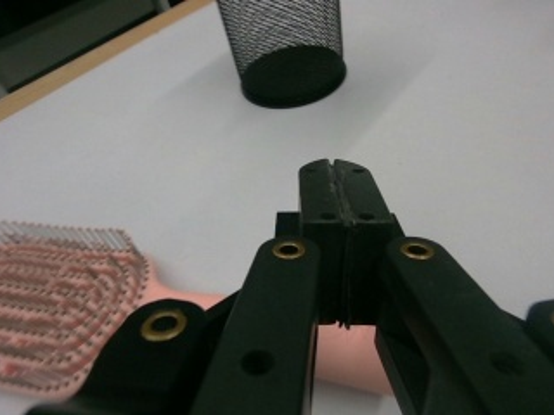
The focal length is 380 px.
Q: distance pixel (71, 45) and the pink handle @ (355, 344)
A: 178.9 cm
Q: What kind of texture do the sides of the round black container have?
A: Its sides are a fine, see-through mesh.
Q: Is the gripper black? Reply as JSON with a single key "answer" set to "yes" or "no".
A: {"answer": "yes"}
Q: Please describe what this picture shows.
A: A black gripper with its jaws closed is above a white table, with a pink hairbrush beneath it and a black mesh cup further back.
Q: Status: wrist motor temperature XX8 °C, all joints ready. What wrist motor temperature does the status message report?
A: XX8 °C
